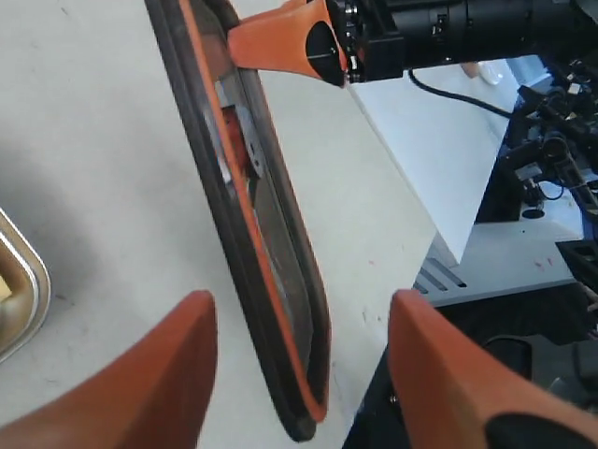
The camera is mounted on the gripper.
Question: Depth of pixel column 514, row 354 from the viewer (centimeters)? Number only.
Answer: 48.6

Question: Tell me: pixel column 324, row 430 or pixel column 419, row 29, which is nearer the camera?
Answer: pixel column 419, row 29

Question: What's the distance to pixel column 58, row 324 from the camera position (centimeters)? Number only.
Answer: 34.1

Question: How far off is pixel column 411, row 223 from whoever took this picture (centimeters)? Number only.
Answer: 80.2

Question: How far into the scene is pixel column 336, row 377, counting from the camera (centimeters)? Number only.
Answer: 52.6

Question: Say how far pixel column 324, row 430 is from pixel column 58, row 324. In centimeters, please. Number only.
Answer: 29.1

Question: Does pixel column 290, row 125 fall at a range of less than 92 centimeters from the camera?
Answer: yes

